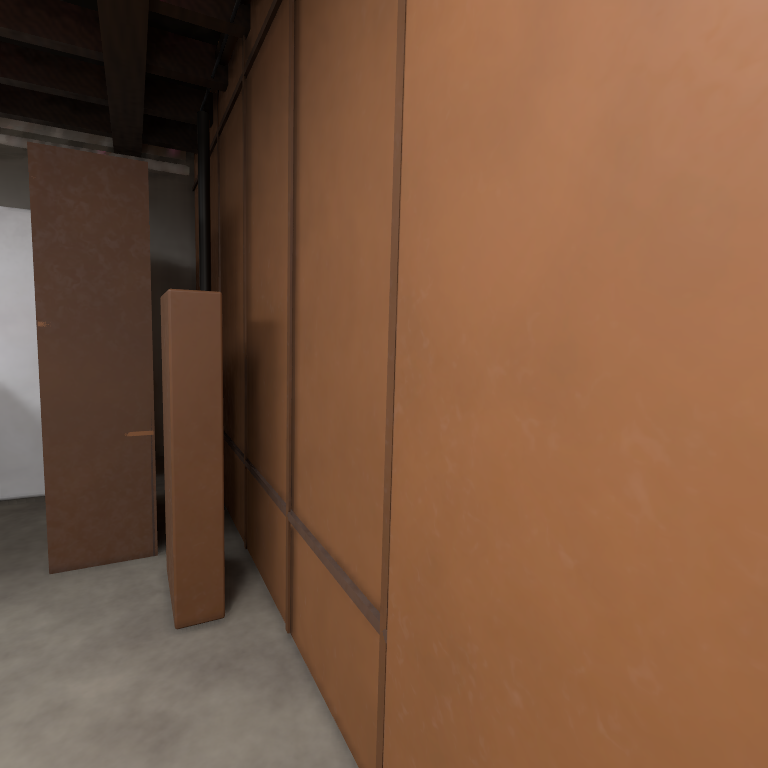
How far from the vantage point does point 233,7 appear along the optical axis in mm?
2039

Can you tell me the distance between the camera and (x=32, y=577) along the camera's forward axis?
2.106m

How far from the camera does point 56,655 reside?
1.617 m

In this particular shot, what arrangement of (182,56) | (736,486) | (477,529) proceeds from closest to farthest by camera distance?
(736,486)
(477,529)
(182,56)

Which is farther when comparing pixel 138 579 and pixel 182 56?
pixel 182 56

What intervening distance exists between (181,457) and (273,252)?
2.750 feet

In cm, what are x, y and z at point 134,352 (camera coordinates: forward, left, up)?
(219.5, 115.0, 14.5)

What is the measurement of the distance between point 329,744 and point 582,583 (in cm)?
113.7

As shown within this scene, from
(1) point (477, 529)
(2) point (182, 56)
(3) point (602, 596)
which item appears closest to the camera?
(3) point (602, 596)

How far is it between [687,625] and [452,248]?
556mm

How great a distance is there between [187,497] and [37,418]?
6.407 ft

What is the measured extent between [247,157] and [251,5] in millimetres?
607

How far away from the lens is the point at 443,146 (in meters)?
0.755

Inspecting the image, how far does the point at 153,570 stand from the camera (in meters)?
2.196

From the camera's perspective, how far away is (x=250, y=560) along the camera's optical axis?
7.598 ft

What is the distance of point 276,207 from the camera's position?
1.787 metres

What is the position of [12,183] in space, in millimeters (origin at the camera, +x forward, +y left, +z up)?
(3449, 2690, 1452)

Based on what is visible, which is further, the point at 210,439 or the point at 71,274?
the point at 71,274

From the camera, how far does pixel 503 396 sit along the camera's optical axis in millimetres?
647

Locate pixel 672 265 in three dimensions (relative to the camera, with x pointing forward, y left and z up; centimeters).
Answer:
(44.0, -26.7, 11.0)

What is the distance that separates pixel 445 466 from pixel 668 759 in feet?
1.396

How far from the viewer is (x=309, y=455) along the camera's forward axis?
152.0cm
